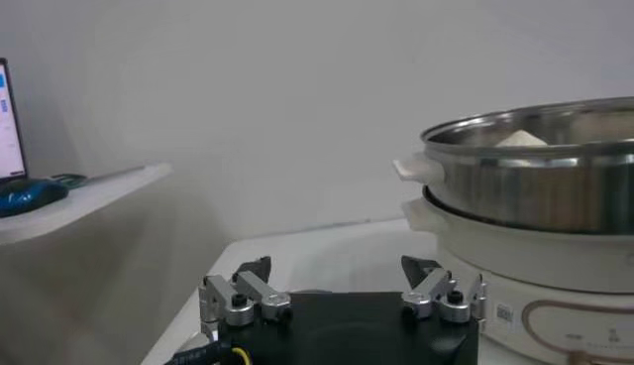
What's the camera's distance to the surface at 168,95?
(A) 68cm
(B) 121cm
(C) 215cm
(D) 38cm
=> (A)
How far off is the surface at 108,229 from whoever took this picture?
(A) 77cm
(B) 163cm
(C) 344cm
(D) 728cm
=> (A)
Of the surface at 299,67 and the surface at 19,304, which is a longer way from the camera?
(A) the surface at 19,304
(B) the surface at 299,67
=> (A)
The surface at 485,231 closer than the surface at 203,141?
(A) No
(B) Yes
=> (B)
Depth to the surface at 46,41, please.
(A) 106cm
(B) 26cm
(C) 67cm
(D) 42cm
=> (C)
Roughly how far is the surface at 203,141 from the surface at 299,67 in the actual scene?
(A) 26cm
(B) 18cm
=> (A)
